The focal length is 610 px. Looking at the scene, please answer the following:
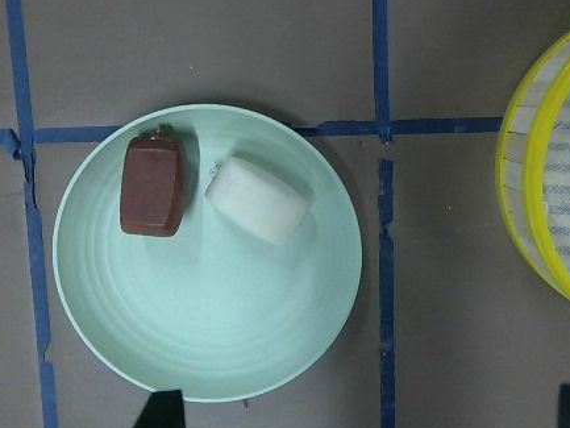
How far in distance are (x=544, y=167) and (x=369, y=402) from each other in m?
0.211

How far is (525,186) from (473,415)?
0.629 ft

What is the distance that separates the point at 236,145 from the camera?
1.370ft

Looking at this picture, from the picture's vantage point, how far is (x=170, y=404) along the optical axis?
0.143m

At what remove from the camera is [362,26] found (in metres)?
0.405

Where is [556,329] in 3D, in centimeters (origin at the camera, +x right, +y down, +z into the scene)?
(19.9, 8.5, 44.1)

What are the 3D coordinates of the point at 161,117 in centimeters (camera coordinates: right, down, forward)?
(-8.1, -6.3, 40.1)

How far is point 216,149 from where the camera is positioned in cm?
41.9

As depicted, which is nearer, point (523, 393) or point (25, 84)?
point (25, 84)

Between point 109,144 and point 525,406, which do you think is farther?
point 525,406

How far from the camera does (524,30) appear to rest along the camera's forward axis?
40.2 cm

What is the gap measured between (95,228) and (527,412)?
0.341 metres

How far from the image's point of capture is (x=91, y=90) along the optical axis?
418mm

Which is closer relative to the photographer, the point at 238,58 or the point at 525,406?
the point at 238,58

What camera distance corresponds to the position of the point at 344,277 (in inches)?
16.64

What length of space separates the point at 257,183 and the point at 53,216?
14.8 centimetres

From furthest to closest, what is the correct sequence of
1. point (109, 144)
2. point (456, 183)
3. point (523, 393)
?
point (523, 393)
point (456, 183)
point (109, 144)

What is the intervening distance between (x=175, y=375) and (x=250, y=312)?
6.7 cm

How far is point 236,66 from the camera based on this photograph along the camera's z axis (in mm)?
413

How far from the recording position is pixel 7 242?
43.9 centimetres

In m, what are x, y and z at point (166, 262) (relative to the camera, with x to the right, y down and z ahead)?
(-0.083, 0.034, 0.435)

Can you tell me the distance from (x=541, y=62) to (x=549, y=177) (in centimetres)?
7.8

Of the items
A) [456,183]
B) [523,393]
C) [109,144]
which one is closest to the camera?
[109,144]
